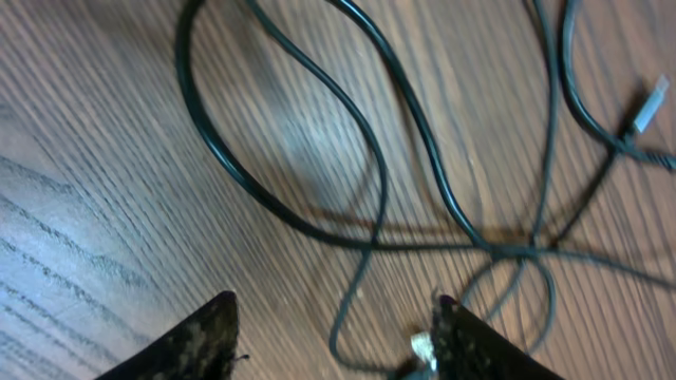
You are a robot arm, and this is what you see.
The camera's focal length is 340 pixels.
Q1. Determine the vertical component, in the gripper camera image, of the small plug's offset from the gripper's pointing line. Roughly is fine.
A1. Up 33 millimetres.

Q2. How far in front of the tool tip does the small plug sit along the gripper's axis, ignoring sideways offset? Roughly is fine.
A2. 122 millimetres.

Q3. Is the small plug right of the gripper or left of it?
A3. Right.

